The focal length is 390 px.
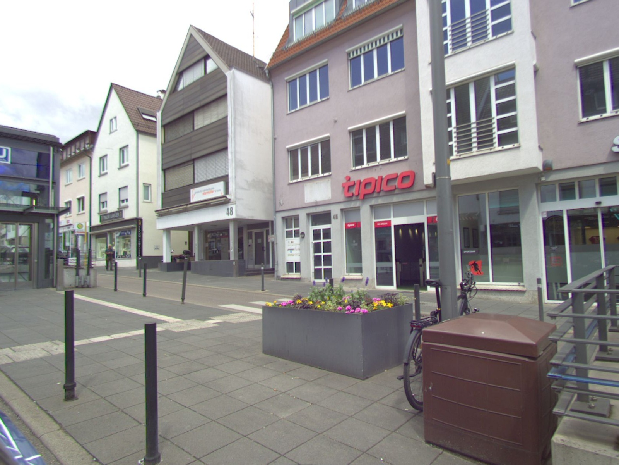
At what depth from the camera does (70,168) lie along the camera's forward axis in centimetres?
3435

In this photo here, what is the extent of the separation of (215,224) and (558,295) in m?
16.4

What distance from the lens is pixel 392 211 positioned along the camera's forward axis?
44.5ft

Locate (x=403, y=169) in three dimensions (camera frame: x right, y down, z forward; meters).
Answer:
(3.18, -2.07, 13.06)

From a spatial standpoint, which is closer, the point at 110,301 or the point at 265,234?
the point at 110,301

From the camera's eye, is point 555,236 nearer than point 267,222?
Yes

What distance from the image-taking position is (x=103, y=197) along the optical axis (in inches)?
1182

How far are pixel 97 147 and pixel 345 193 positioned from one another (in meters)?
25.1

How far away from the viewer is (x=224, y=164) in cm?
2013

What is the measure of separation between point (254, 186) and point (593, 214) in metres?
14.3

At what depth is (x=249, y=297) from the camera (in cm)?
1216

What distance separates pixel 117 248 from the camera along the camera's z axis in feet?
91.3

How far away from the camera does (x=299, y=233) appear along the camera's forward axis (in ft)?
58.9

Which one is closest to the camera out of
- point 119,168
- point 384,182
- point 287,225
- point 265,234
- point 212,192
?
point 384,182

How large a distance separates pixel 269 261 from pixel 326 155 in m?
6.65

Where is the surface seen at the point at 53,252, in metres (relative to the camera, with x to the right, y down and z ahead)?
(-8.48, 0.66, 12.74)

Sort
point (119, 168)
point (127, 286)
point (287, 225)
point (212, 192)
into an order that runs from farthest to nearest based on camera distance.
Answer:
1. point (119, 168)
2. point (212, 192)
3. point (287, 225)
4. point (127, 286)

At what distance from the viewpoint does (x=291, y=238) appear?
17.5 meters

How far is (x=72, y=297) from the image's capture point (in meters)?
11.0

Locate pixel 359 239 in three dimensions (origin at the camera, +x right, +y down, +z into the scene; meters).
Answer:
(2.04, 0.27, 15.74)

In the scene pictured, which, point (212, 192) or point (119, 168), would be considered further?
point (119, 168)

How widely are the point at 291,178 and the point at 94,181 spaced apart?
71.7ft

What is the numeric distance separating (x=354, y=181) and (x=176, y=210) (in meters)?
12.3
